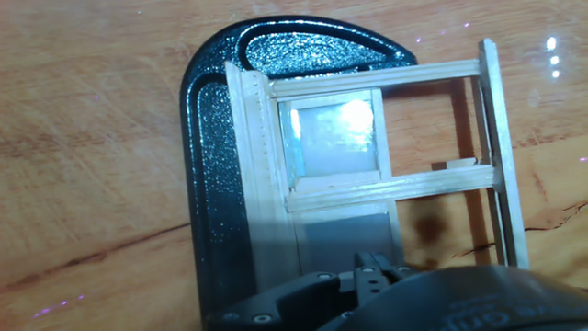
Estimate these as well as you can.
(1) camera to the point located at (207, 184) distance pls
Use inches. Round it. Digits only.
Solution: 9
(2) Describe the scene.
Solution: A pale miniature frame structure with glossy panes lies across a shiny black tray-like object on a wood-grain surface. A dark gripper reaches in from the bottom edge. Bright light reflects off the pane, the black object and the surface.
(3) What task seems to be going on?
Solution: Apparently grasping or handling a small pale frame
(4) how far is the point at (137, 97) from the point at (74, 285) in real life
Use inches. Round it. Digits only.
Solution: 5
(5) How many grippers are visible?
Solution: There is one gripper in view.
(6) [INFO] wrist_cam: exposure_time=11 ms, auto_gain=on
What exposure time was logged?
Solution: 11 ms
